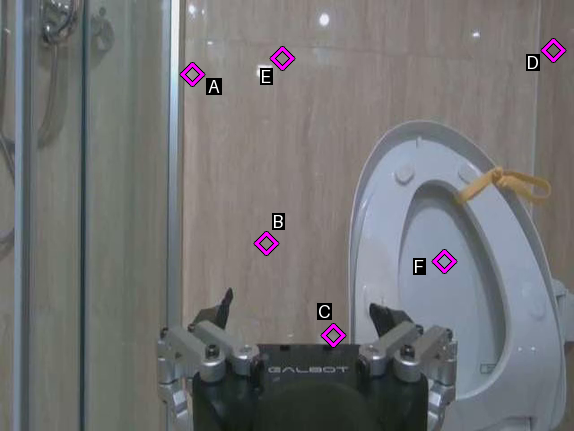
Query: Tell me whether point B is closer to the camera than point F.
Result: no
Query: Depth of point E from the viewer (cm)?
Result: In this image, the depth of point E is roughly 87.1 centimetres.
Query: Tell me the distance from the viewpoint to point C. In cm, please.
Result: The camera is separated from point C by 87.0 centimetres.
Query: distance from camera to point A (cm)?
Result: Along the camera's viewing axis, point A is 85.2 centimetres out.
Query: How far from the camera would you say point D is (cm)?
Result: Point D is at a depth of 86.1 centimetres.
